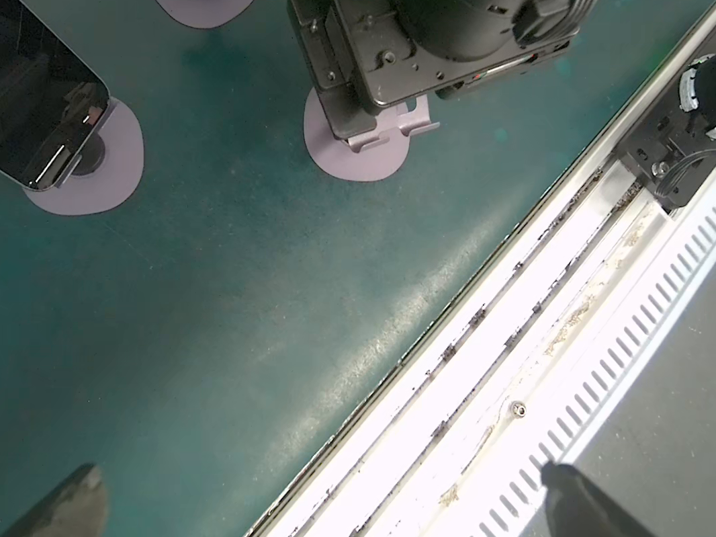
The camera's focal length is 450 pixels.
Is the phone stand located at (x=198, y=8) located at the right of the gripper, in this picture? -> No
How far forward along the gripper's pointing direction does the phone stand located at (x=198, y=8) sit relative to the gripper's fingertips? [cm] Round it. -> 32
